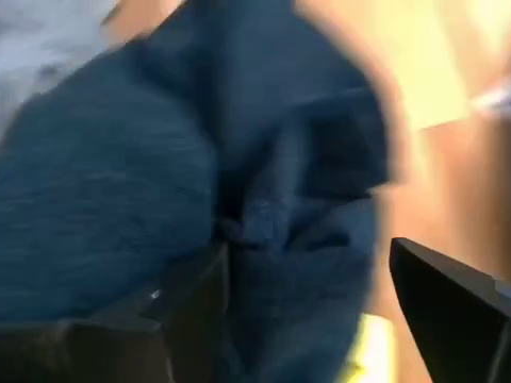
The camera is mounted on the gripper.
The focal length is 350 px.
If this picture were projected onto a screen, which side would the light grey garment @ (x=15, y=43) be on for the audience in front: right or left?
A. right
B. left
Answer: B
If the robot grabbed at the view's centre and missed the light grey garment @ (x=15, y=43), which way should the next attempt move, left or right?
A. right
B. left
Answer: B
